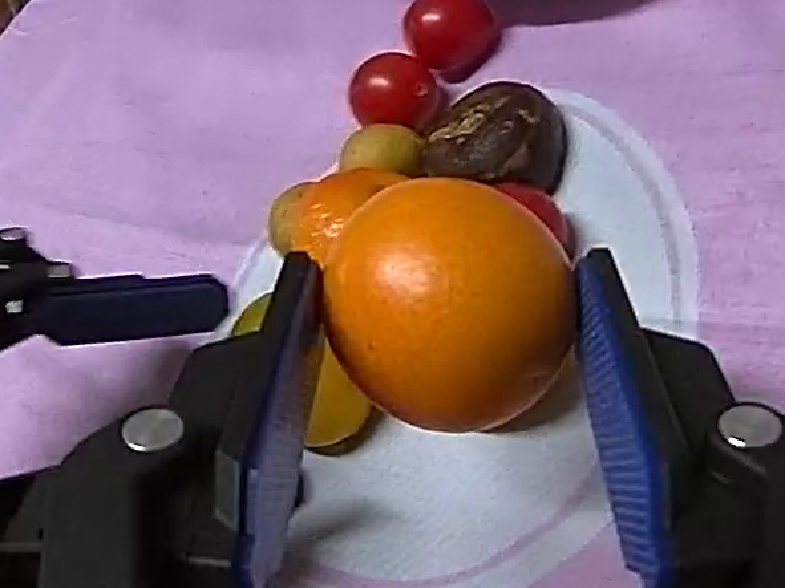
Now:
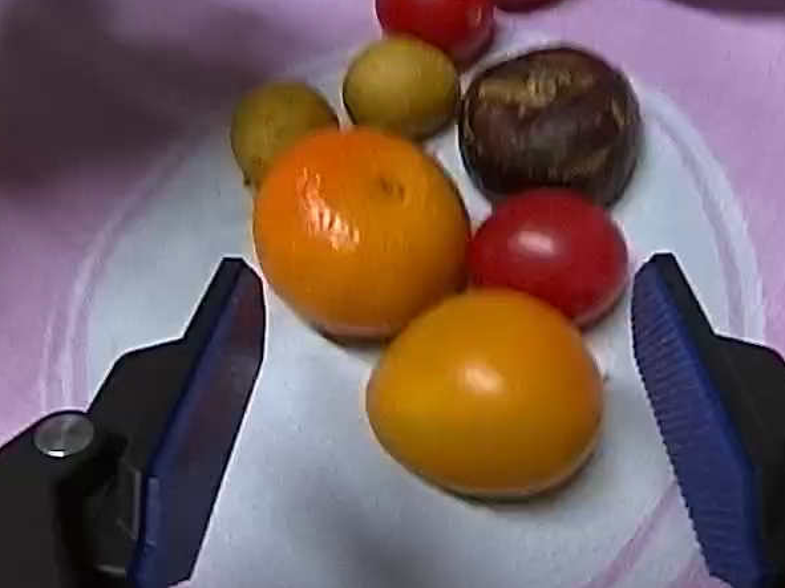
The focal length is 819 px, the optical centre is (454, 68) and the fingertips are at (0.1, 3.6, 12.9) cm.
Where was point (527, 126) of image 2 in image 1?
[465, 149]
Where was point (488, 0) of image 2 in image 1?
[431, 76]
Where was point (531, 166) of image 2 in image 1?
[474, 175]
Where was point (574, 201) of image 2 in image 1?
[517, 186]
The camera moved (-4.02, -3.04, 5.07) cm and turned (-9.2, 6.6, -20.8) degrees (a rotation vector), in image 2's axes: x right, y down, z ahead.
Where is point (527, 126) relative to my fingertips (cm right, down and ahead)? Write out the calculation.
In image 1: (465, 149)
Lens distortion: small
With the camera's turn undone = (465, 149) rotated by (9.2, -6.6, 20.8) degrees = (366, 2)
Disparity in x = 366 − 527 = -161 px
Pixels from centre = 366 − 454 = -88 px
Depth = (focal length × move right − pixels from centre × move ahead) / disparity = (819 × (-4.02) − (-88) × 5.07) / (-161) = (-3292.38 − (-446.16)) / (-161) = -2846.22 / (-161) = 17.7 cm
Right of the camera = (x − centre x) × depth / focal length = (527 − 454) × 17.7 / 819 = 1.6 cm
Down from the camera = (y − centre y) × depth / focal length = (126 − 68) × 17.7 / 819 = 1.3 cm
Offset = (right, down, depth) − fingertips = (1.6, 1.3, 17.7) − (0.1, 3.6, 12.9) = (1.5, -2.3, 4.8) cm
If I closed now, would that point be between the fingertips? no
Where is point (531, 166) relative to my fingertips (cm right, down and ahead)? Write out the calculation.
In image 1: (474, 175)
Lens distortion: small
With the camera's turn undone = (474, 175) rotated by (9.2, -6.6, 20.8) degrees = (366, 29)
Disparity in x = 366 − 531 = -165 px
Pixels from centre = 366 − 454 = -88 px
Depth = (focal length × move right − pixels from centre × move ahead) / disparity = (819 × (-4.02) − (-88) × 5.07) / (-165) = (-3292.38 − (-446.16)) / (-165) = -2846.22 / (-165) = 17.2 cm
Right of the camera = (x − centre x) × depth / focal length = (531 − 454) × 17.2 / 819 = 1.6 cm
Down from the camera = (y − centre y) × depth / focal length = (166 − 68) × 17.2 / 819 = 2.1 cm
Offset = (right, down, depth) − fingertips = (1.6, 2.1, 17.2) − (0.1, 3.6, 12.9) = (1.5, -1.5, 4.3) cm
If I closed now, would that point be between the fingertips? no
